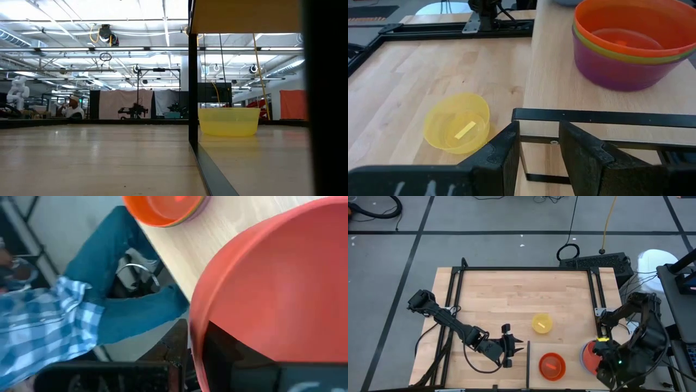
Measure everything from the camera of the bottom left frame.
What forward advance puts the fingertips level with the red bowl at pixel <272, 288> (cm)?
4.0
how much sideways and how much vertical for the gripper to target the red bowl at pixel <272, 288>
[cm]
right: 6.9, up: 1.0
